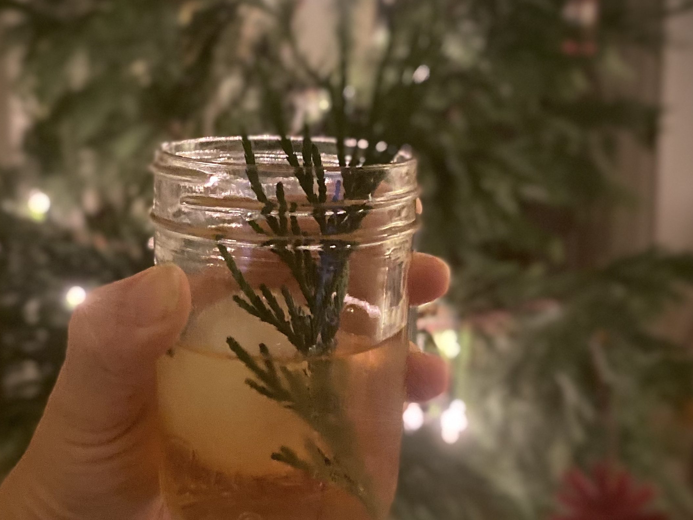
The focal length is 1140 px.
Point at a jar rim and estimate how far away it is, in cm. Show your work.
Pixel: (271, 167)
Edges: (157, 153), (415, 160)
Apparent size = sqrt((415 - 157)**2 + (160 - 153)**2) = 258 px
True size ~ 7.6 cm
Distance from the camera = focal length * true size / apparent size = 1140 * 7.6 / 258 = 33.6 cm
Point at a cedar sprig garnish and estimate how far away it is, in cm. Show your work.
Pixel: (305, 316)
Edges: (305, 128), (318, 479)
Apparent size = sqrt((318 - 305)**2 + (479 - 128)**2) = 351 px
True size ~ 9.7 cm
Distance from the camera = focal length * true size / apparent size = 1140 * 9.7 / 351 = 31.5 cm
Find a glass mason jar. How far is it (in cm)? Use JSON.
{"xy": [282, 347], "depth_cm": 31.4}
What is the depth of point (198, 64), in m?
0.549
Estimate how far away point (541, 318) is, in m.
0.629
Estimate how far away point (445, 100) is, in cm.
57.2
